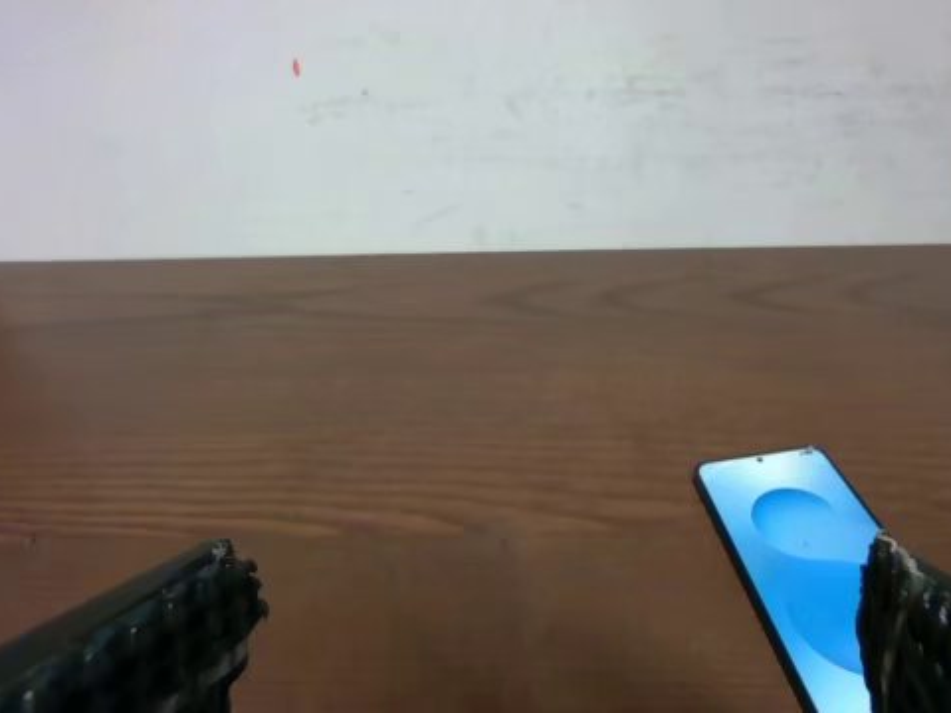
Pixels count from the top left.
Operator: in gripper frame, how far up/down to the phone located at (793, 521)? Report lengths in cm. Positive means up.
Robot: -13.6
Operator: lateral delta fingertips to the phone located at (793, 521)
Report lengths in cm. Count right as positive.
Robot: 11.1
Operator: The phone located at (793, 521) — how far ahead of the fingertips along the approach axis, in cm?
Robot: 17.3
